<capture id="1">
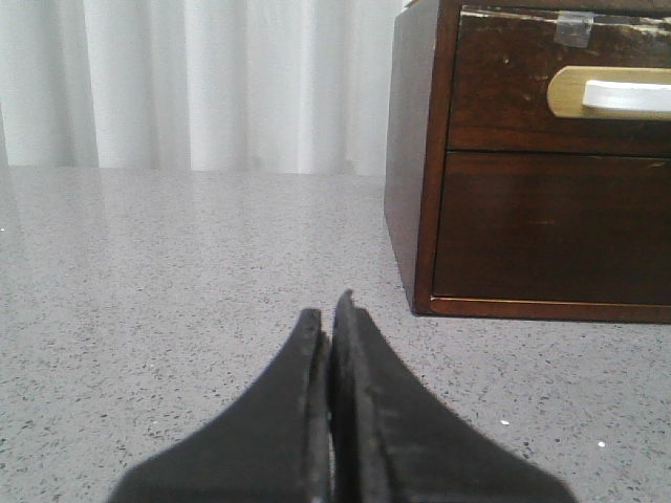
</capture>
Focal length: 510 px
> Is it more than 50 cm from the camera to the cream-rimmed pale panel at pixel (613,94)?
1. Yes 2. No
2.
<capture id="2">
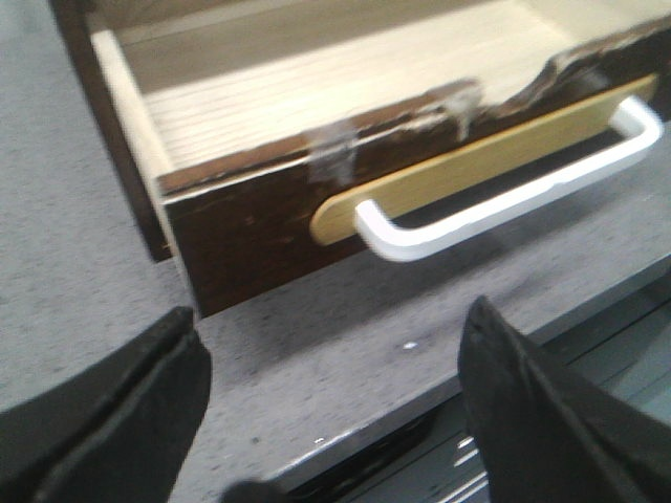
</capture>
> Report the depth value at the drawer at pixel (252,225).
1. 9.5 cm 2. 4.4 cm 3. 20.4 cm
3.
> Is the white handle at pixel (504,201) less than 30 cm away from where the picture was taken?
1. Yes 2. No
1.
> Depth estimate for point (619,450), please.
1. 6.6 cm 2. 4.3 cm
1.
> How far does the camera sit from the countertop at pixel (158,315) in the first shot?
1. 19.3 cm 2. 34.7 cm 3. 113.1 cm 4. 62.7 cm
2.
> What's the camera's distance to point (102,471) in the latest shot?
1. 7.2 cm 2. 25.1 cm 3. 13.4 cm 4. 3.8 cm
1.
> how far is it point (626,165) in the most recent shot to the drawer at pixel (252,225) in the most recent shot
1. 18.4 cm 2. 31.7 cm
1.
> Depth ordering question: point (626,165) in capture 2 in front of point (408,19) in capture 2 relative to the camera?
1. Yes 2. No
1.
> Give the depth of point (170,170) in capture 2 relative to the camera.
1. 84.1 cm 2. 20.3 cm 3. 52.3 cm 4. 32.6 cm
2.
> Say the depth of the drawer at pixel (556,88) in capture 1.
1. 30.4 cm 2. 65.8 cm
1.
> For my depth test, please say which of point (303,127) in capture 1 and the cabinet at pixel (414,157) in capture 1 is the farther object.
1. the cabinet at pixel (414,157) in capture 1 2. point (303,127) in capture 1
2.
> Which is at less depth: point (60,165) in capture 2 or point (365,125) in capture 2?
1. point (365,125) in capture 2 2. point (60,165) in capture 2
1.
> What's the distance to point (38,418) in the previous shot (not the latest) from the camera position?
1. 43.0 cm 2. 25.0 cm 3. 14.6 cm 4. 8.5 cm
2.
